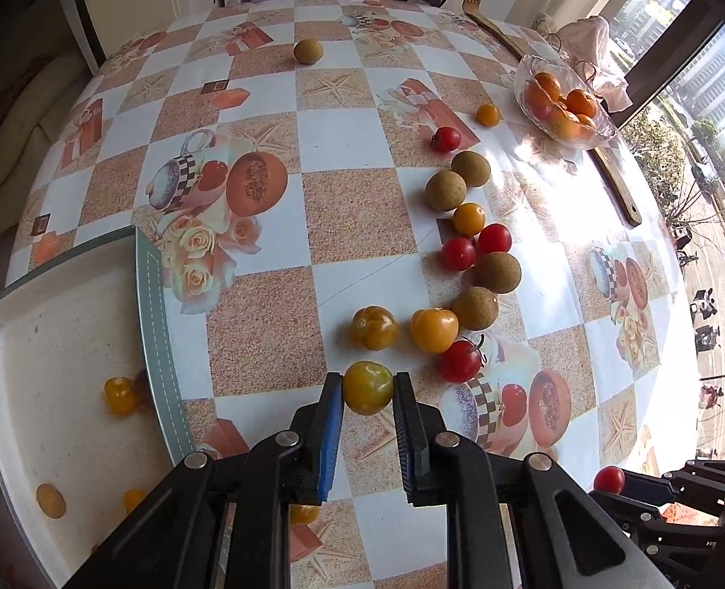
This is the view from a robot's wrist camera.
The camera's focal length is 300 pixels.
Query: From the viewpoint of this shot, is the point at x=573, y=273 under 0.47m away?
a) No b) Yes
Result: b)
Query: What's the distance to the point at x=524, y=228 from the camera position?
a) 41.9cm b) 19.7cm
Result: b)
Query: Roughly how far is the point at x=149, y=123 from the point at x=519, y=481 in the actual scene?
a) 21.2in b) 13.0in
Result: b)
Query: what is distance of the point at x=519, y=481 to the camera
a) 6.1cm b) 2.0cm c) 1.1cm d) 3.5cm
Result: a)
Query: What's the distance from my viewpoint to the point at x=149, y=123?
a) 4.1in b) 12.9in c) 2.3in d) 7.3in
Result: d)
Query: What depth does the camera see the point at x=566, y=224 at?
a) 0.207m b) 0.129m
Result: a)
